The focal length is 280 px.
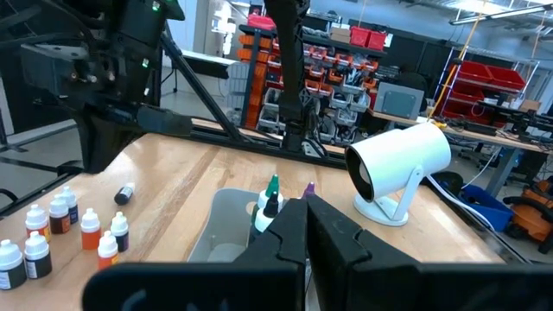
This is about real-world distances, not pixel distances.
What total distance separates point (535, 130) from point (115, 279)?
12.368 feet

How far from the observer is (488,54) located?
13.345 ft

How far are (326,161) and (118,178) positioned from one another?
1.484 ft

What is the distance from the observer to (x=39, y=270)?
0.27m

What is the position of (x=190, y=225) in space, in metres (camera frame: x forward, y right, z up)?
(0.393, -0.123, -0.097)

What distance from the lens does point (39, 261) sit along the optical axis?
0.873ft

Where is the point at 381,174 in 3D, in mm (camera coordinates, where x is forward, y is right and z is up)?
(449, 167, -28)

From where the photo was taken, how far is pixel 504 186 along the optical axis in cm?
307.6

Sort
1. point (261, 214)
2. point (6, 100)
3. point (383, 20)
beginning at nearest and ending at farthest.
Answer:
point (261, 214)
point (6, 100)
point (383, 20)

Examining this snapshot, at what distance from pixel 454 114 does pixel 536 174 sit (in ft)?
3.64

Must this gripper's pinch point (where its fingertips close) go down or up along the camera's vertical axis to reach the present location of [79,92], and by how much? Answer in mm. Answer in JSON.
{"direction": "up", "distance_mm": 77}

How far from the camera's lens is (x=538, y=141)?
2.45 metres

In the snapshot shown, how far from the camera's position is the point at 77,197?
400mm

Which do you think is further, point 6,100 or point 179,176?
point 6,100

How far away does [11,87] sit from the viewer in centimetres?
202.0

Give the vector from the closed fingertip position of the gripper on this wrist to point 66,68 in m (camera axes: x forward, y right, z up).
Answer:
(0.121, -0.187, 0.092)

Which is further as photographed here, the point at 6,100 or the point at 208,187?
the point at 6,100

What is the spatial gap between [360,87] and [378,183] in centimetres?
182.0

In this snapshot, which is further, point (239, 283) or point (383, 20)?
point (383, 20)

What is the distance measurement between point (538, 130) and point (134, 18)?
12.122ft

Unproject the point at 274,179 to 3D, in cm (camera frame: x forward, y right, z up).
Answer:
(30.7, -0.4, -2.5)

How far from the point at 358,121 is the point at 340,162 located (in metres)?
1.66

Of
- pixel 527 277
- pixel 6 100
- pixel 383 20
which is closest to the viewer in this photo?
pixel 527 277

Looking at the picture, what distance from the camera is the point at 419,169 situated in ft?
1.48

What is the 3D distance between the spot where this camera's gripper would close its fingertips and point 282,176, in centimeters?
48.7

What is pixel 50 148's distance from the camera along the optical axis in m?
2.17

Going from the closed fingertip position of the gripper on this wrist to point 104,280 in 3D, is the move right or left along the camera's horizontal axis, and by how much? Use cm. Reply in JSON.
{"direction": "left", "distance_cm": 3.3}
